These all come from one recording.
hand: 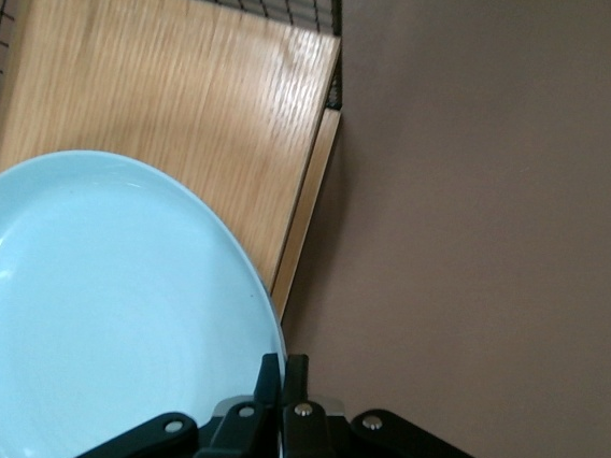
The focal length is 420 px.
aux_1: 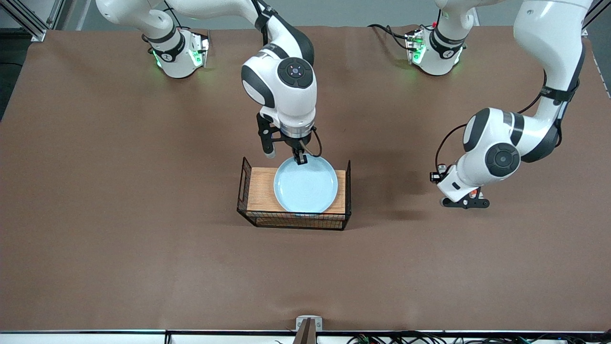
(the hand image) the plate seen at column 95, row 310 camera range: 0.181 metres.
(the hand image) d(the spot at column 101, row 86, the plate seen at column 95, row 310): 0.102 metres.
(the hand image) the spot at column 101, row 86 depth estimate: 0.194 metres.
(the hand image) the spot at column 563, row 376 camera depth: 0.349 metres.
